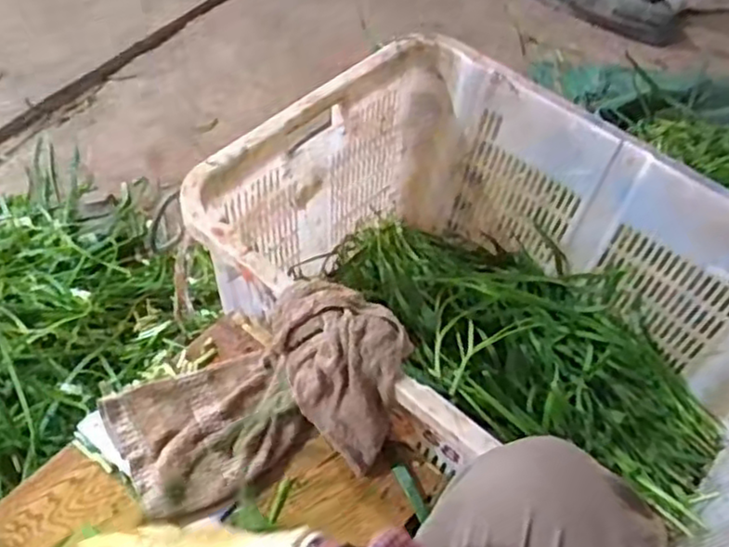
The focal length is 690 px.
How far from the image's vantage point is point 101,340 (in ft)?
3.206

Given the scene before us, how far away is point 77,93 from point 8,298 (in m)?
0.653

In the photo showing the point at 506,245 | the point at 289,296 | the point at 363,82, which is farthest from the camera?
the point at 506,245

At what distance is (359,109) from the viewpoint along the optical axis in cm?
99.1

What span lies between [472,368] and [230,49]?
1152 mm

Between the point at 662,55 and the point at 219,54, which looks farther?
the point at 662,55

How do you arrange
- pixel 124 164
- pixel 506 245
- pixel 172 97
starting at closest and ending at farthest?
pixel 506 245
pixel 124 164
pixel 172 97

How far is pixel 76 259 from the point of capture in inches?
42.14

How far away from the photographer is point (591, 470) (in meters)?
0.477

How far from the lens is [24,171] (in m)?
1.267

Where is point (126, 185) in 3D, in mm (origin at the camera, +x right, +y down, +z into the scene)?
(-438, -161, 1267)

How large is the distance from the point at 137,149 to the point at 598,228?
868mm

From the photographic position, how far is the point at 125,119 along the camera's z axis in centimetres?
143.0

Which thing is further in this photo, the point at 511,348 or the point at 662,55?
the point at 662,55

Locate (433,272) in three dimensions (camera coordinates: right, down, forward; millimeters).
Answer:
(107, 0, 1106)

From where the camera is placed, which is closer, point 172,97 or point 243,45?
point 172,97

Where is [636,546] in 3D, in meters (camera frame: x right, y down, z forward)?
(0.166, 0.168, 0.425)

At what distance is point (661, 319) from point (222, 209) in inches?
25.97

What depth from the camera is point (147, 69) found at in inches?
62.01

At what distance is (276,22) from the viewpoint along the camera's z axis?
1.823m

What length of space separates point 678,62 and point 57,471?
2.078 meters

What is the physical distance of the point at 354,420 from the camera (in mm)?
656

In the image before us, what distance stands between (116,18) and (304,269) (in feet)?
3.042
